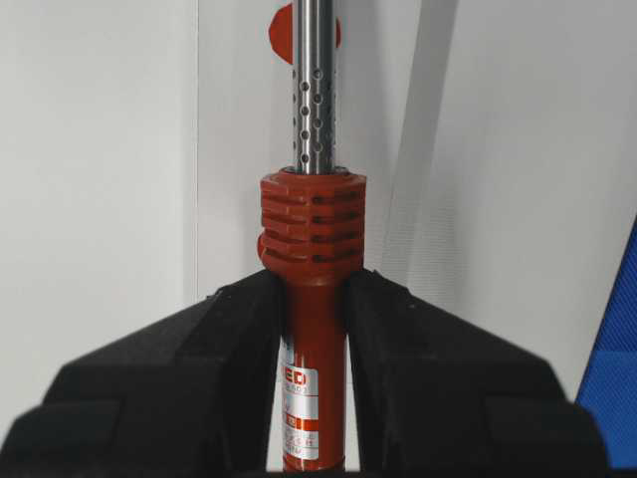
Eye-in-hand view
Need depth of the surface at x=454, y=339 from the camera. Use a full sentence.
The surface at x=454, y=339 is at a depth of 9.4 cm.
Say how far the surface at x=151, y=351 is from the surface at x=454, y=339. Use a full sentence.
distance from the surface at x=151, y=351 to the surface at x=454, y=339 is roughly 4.3 cm
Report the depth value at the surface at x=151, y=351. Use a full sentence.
From the viewpoint of this photo, the surface at x=151, y=351 is 8.9 cm away.
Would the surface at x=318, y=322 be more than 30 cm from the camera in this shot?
no
